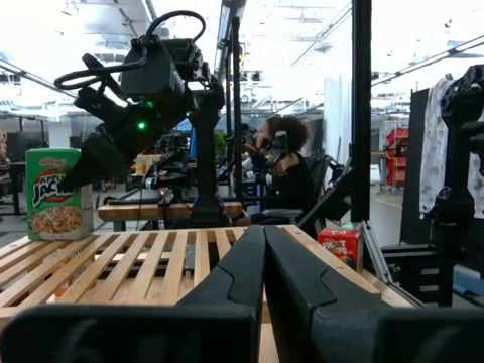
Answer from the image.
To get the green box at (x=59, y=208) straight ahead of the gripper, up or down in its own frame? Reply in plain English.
You'd move down.
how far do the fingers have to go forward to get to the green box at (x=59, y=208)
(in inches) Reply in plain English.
9.9 inches along the approach axis.
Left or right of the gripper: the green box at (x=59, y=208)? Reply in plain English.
left
